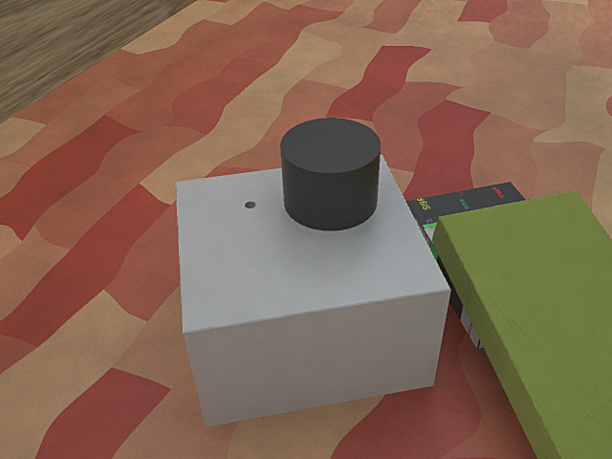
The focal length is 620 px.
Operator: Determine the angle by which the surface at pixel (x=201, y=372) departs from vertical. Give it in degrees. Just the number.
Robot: 0
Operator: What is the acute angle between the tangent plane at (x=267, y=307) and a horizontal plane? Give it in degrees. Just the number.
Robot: 0
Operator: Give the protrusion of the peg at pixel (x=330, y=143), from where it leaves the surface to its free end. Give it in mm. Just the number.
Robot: 30
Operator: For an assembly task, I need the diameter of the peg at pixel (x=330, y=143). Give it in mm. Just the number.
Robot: 42
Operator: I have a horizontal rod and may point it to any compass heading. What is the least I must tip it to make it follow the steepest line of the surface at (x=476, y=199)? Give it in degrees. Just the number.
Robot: 0
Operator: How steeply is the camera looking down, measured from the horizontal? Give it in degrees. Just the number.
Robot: 41
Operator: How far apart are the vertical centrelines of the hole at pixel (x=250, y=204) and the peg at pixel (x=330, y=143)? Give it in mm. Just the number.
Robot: 36
